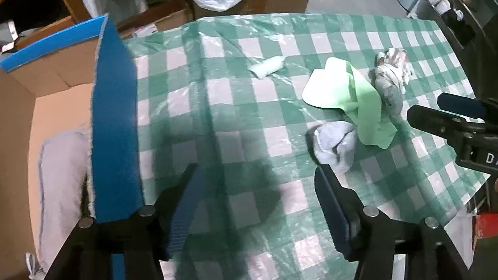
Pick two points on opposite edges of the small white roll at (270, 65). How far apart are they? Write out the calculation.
True size ≈ 4.9 cm
Endpoints: (252, 74), (285, 58)
Size in pixels = √((285 - 252)² + (74 - 58)²) = 37 px
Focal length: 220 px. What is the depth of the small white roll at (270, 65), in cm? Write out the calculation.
Depth = focal length × true size / size in pixels = 220 × 4.9 / 37 = 29.1 cm
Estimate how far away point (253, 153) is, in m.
0.243
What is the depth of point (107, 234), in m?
0.060
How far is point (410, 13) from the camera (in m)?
1.013
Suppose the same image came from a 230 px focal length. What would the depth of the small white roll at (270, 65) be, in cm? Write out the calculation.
Depth = focal length × true size / size in pixels = 230 × 4.9 / 37 = 30.5 cm
